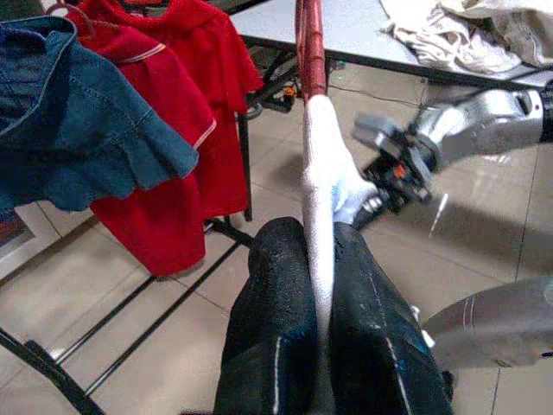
Work out how far the spot at pixel column 111, row 58 is from the spot at pixel column 100, row 385. Use inches.
Around 33 inches, point to point.
Seen from the camera, which is farther off, the spot at pixel column 36, row 216 or the spot at pixel column 186, row 207?
Probably the spot at pixel column 36, row 216.
Which is the more distant of the spot at pixel column 492, row 15 and the spot at pixel column 175, row 203?
The spot at pixel column 175, row 203 is deeper.
